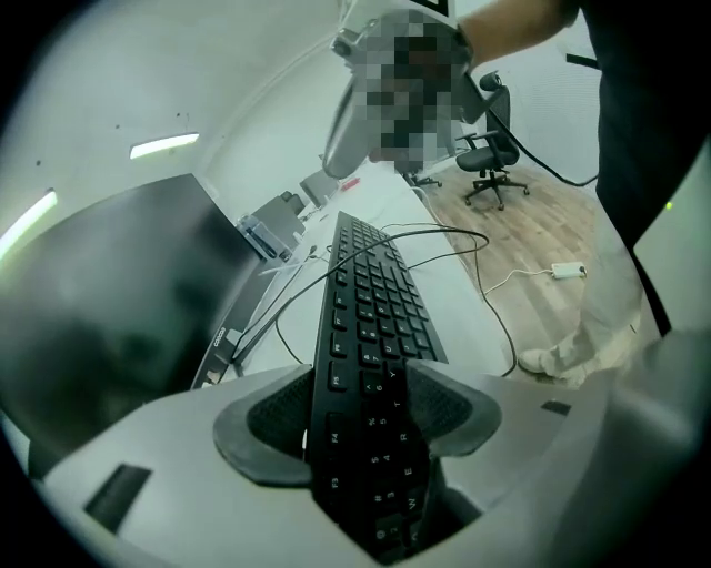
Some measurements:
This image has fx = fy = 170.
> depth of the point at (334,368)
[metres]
0.102 metres
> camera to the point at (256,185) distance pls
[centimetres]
291.5 centimetres
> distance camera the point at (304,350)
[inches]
10.9 inches
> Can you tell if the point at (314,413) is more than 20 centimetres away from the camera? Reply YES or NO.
NO
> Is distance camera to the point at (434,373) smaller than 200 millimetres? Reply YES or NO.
YES
